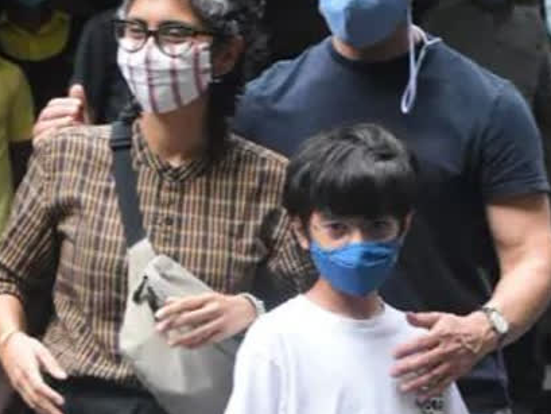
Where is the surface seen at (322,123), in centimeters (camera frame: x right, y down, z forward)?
(8, -15, 559)

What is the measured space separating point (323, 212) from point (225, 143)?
355mm

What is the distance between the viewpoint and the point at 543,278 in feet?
18.3

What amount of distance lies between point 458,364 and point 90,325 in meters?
0.64

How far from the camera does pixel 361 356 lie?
521 centimetres

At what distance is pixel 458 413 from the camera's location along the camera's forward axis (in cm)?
536

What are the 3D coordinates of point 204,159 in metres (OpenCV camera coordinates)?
(-0.13, -0.08, 5.46)

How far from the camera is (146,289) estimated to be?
5.18 meters

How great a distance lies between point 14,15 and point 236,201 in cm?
592

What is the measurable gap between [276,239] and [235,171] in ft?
0.46

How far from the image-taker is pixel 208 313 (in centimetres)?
513

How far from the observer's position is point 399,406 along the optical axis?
17.1 feet

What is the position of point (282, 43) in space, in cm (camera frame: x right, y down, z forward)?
(7, -160, 3047)

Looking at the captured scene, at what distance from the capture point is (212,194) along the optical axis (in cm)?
542

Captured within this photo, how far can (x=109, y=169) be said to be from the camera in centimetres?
544

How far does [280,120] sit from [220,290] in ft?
1.49

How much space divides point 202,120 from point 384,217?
0.44 meters

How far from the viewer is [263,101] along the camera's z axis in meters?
5.72
